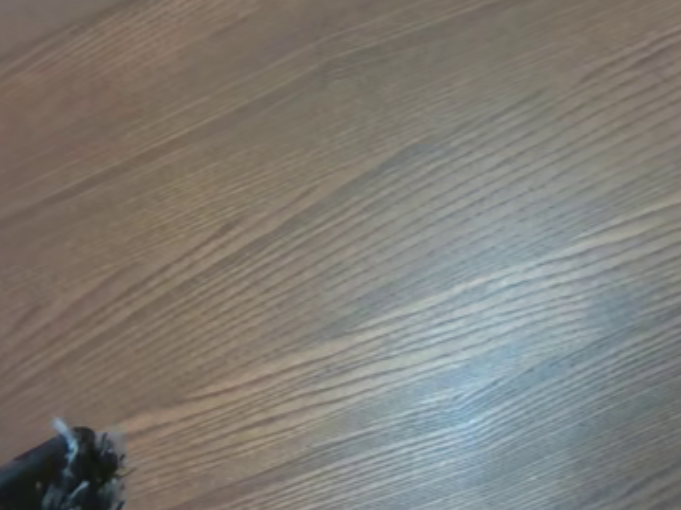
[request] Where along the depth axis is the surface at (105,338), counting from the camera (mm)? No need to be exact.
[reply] 527 millimeters.
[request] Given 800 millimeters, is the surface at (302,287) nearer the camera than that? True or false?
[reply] True.
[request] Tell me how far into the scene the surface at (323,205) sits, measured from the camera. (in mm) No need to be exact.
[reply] 497 millimeters.
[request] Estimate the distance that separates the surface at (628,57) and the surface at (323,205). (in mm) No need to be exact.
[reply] 266 millimeters.
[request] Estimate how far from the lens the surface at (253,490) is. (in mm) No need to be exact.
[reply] 460 millimeters.
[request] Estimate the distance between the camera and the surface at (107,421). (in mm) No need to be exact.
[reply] 509 millimeters.
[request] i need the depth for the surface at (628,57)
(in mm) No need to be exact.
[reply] 447 millimeters.
